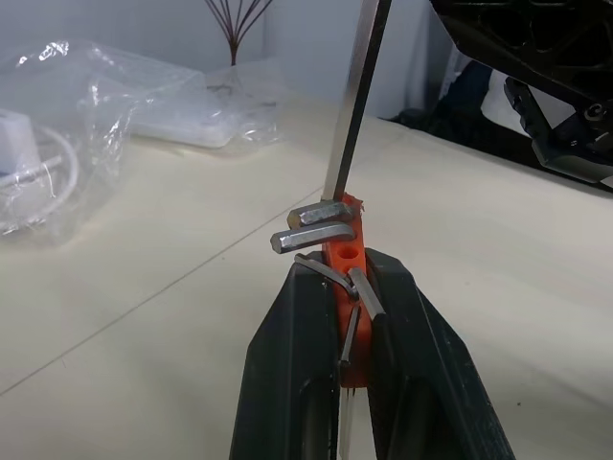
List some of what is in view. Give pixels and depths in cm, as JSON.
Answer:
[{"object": "hex key holder", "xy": [347, 264], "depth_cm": 8.2}, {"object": "loose hex key", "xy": [356, 100], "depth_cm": 7.9}]

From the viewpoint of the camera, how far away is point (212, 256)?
0.30 metres

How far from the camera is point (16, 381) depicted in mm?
197

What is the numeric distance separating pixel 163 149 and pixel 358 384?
1.454ft

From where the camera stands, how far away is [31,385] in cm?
19.6

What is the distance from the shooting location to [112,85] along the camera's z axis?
39.2 centimetres

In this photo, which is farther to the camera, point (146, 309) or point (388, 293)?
point (146, 309)

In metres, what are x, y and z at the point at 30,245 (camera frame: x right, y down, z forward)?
(-0.211, 0.011, 0.282)

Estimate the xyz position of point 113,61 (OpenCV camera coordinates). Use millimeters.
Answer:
(-210, -183, 403)

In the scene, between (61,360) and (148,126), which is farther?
(148,126)

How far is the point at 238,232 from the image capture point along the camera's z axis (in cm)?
33.7

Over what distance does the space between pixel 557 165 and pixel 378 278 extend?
7.6 cm

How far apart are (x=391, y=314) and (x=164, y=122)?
0.45 metres

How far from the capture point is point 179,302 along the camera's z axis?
25.9 centimetres

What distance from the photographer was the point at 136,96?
1.341ft

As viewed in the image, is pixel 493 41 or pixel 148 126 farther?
pixel 148 126

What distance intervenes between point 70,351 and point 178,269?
0.295ft

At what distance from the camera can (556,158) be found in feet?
0.36
